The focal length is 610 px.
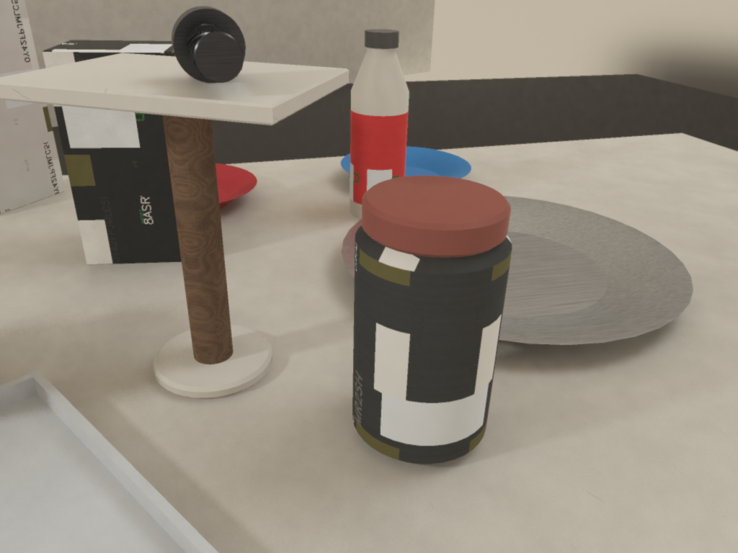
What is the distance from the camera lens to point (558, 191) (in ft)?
2.218

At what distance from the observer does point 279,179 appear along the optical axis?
690 millimetres

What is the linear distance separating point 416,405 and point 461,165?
18.36 inches

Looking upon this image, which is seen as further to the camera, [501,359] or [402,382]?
[501,359]

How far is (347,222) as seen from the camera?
1.908ft

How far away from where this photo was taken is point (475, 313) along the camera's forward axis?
262 mm

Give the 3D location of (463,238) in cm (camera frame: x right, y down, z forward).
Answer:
(3.8, -1.5, 24.5)

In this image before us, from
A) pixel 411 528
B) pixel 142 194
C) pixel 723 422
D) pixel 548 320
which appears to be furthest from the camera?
pixel 142 194

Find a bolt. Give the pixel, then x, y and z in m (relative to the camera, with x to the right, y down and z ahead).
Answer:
(208, 45), at (-0.062, -0.090, 0.237)

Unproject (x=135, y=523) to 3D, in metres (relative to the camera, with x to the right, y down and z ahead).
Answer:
(-0.101, 0.107, 0.265)

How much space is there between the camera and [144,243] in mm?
487

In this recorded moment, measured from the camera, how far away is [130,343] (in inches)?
15.46

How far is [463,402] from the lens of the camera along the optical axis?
0.931ft

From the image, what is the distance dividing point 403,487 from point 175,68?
237 millimetres

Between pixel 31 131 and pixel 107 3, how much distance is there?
11.441 feet

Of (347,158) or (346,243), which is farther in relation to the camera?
(347,158)

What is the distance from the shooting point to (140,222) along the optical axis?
478 mm

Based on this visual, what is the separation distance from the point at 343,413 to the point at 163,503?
0.108 m
